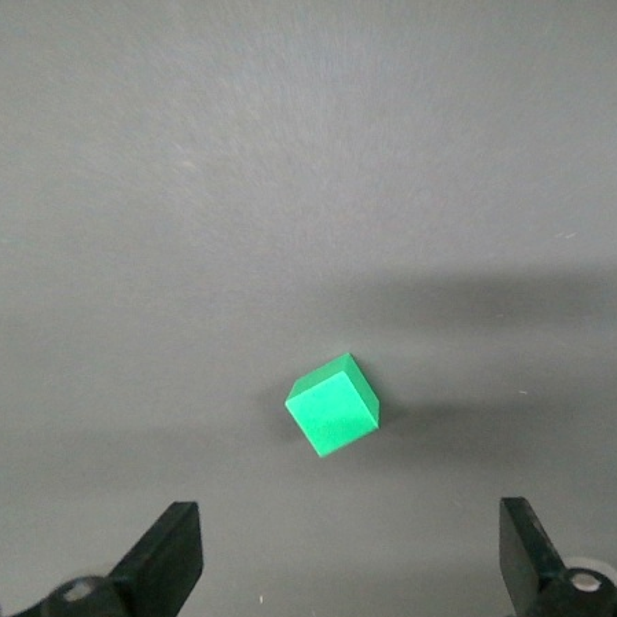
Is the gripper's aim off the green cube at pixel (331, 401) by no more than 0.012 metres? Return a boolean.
False
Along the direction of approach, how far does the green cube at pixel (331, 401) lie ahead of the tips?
0.103 metres.
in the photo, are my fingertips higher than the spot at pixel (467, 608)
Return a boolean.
True.
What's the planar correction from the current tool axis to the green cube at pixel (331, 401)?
Left: 0.017 metres, up: 0.020 metres.
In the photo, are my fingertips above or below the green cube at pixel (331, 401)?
Below.
